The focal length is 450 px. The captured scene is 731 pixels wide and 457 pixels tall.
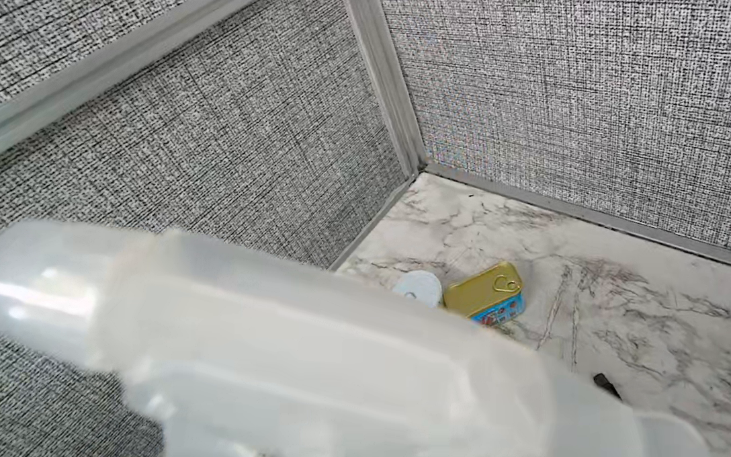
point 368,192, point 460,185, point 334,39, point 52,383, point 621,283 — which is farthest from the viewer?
point 368,192

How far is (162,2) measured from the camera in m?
0.556

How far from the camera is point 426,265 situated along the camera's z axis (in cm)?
70.1

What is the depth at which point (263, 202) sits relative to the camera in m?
0.714

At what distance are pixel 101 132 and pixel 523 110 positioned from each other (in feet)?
1.728

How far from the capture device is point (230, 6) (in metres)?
0.587

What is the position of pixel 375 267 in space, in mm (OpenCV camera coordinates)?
(23, 58, 736)

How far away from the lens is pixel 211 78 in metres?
0.616

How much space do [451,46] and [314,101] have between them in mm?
226

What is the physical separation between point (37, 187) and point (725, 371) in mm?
756

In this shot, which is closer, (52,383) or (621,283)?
(621,283)

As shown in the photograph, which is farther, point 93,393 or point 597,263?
point 93,393

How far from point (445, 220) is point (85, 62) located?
0.495m

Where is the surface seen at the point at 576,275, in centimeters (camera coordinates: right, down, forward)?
(29.6, 6.2, 58.5)

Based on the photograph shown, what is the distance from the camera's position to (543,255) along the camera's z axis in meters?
0.629

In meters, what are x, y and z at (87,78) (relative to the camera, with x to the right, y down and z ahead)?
(-0.275, -0.143, 0.523)

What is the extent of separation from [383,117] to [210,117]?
1.010 ft

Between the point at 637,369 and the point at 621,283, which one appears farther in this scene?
the point at 621,283

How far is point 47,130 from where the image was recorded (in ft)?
1.737

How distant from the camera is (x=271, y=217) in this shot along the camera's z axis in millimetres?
730

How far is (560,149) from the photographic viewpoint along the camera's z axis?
63.5 cm

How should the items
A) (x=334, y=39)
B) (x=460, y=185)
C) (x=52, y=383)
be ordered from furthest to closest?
(x=460, y=185), (x=334, y=39), (x=52, y=383)

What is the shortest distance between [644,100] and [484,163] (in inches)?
12.11
